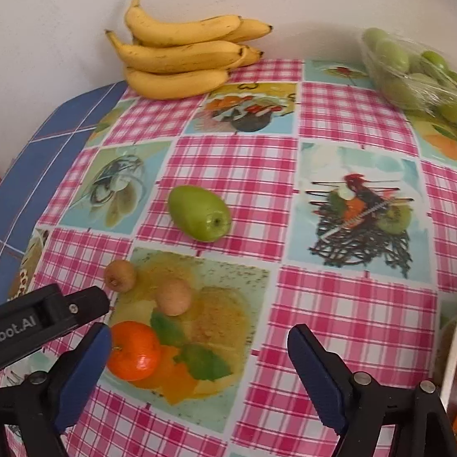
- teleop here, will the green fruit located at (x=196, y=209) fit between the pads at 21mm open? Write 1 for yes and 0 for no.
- 0
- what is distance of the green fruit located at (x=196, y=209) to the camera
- 17.0cm
